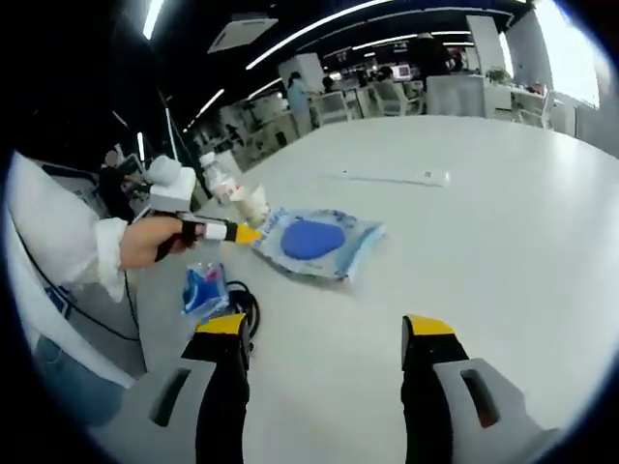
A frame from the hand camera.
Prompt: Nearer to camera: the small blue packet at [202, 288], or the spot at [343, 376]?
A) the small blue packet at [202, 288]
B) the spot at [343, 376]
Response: B

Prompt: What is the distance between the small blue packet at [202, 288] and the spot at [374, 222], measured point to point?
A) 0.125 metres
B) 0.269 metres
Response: B

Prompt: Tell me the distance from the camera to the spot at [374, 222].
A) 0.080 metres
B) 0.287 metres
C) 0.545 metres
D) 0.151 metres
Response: B

